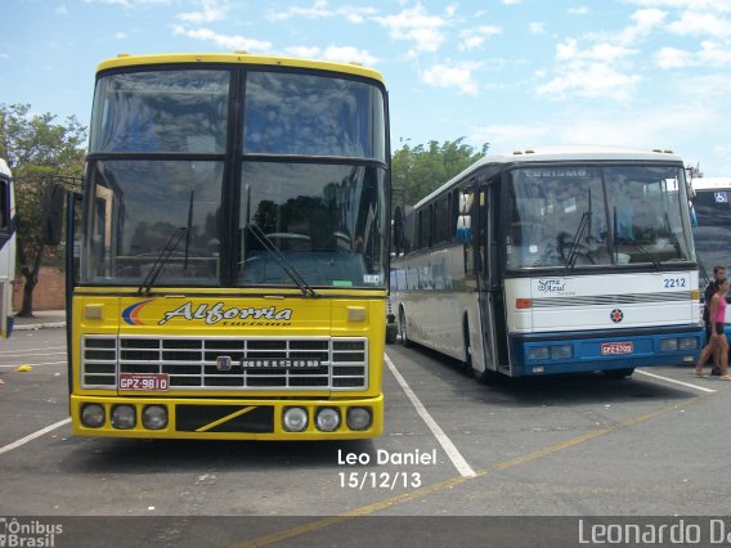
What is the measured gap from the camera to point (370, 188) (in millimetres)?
7461

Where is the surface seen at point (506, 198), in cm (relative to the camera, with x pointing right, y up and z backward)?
(188, 101, -1083)

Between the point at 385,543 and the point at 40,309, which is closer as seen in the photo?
the point at 385,543

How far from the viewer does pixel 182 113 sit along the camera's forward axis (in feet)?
24.3

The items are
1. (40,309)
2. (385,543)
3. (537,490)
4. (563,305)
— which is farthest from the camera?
(40,309)

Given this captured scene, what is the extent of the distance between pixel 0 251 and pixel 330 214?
10024 millimetres

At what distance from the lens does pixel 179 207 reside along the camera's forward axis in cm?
726

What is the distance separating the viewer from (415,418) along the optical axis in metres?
10.0

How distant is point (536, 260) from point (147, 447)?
5.42m

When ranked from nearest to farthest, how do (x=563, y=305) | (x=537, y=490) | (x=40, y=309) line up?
(x=537, y=490) → (x=563, y=305) → (x=40, y=309)

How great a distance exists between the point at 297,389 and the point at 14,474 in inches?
105

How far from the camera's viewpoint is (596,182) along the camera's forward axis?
10888mm

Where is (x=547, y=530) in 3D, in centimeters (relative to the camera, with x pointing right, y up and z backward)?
(124, -175, -550)

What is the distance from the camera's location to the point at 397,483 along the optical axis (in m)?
6.86

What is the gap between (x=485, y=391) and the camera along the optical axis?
40.5 ft

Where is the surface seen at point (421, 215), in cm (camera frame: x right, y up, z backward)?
(119, 125, -1732)

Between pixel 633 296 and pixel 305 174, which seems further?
pixel 633 296

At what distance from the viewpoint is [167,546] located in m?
5.26

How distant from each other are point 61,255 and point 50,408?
2953 centimetres

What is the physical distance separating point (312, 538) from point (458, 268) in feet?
27.2

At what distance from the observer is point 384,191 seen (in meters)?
7.56

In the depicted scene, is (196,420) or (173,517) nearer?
(173,517)

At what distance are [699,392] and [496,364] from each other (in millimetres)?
3029
